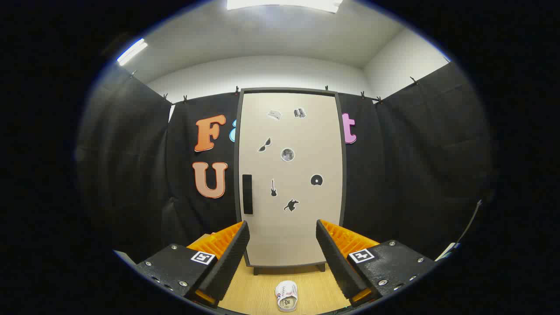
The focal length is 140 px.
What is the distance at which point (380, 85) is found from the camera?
1.327m

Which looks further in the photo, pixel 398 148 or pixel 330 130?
pixel 398 148

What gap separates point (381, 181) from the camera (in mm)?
1029

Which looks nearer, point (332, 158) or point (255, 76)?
point (332, 158)

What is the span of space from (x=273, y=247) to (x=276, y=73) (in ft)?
6.084

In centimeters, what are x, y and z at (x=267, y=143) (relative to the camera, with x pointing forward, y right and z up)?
(47.5, -5.3, 7.7)

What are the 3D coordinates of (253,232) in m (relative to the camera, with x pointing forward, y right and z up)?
(0.455, -0.108, -0.287)

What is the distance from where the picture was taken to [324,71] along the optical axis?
148.8 cm

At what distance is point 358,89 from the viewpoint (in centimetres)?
150.9

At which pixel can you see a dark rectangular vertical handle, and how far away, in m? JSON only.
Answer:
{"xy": [247, 194], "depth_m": 0.449}

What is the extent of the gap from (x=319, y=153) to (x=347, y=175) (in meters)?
0.678

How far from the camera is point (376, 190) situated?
101.8cm

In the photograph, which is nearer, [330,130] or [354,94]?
[330,130]

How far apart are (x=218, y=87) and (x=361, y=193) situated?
1.869 m

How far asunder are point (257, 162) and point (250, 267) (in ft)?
2.022

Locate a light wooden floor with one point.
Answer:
(253, 293)

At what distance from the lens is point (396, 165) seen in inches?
36.44

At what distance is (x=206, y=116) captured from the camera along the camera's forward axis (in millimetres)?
1028

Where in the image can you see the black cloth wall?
(411, 175)

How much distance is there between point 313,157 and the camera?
0.479m
